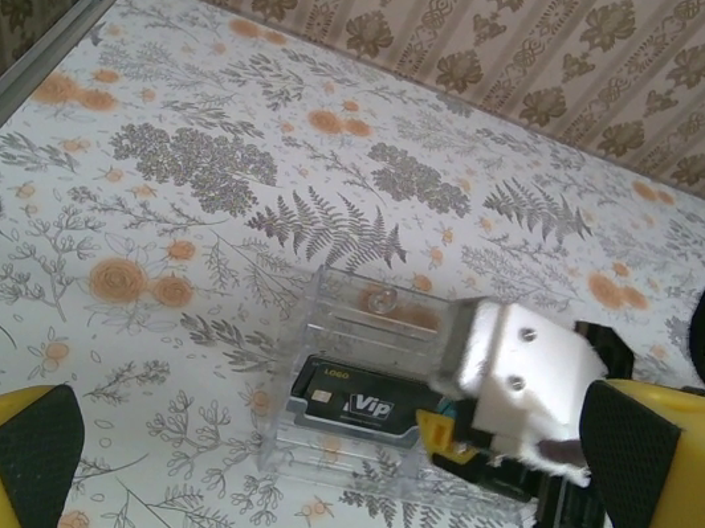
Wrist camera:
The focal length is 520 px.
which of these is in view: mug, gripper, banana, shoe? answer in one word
gripper

Quick check: fingertips to the black VIP card at (347, 404), along the approach axis, how far, in mm?
175

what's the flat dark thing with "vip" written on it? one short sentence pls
it's a black vip card.

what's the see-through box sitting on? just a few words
a floral-patterned surface

